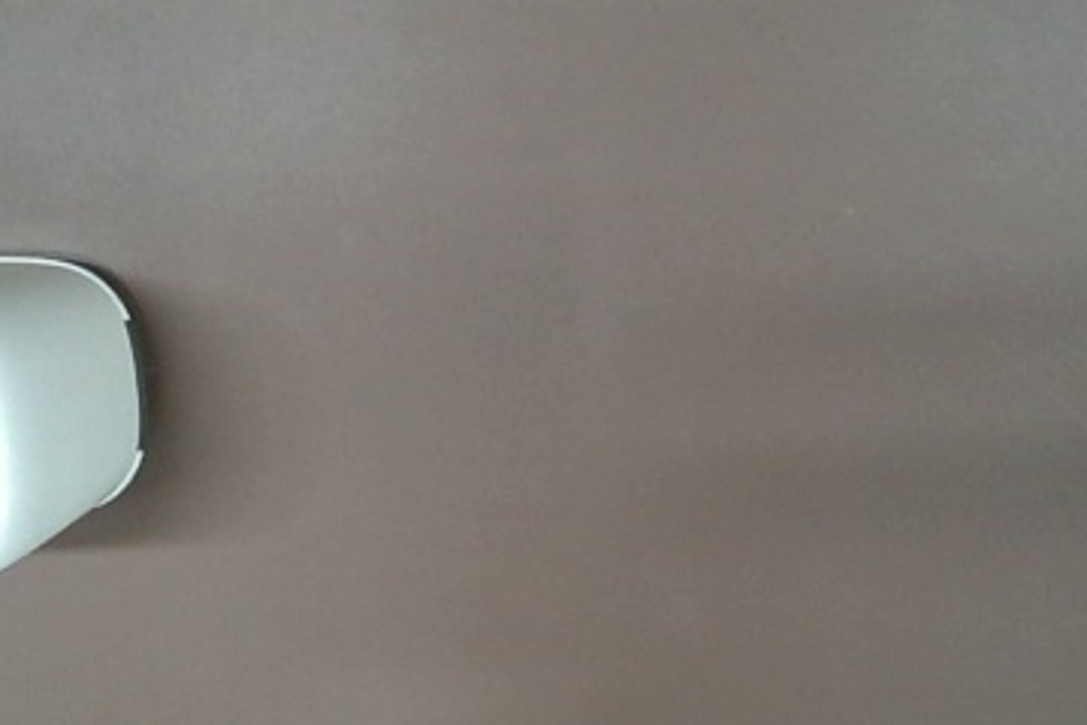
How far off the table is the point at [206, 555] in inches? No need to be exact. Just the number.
0

